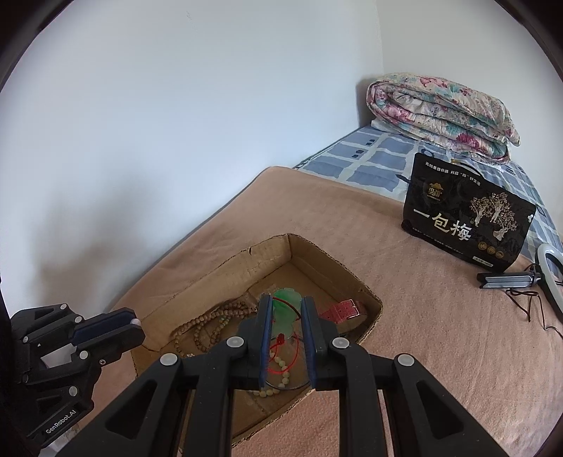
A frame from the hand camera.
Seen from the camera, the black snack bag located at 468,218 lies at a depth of 0.25 m.
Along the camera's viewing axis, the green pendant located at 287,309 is 0.12 m out.
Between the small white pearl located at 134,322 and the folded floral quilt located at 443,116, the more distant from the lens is the folded floral quilt.
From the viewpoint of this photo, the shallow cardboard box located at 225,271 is 0.27 m away.
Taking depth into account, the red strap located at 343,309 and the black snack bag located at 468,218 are 0.26 m apart.
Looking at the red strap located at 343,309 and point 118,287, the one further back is point 118,287.
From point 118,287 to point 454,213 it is 0.61 m.
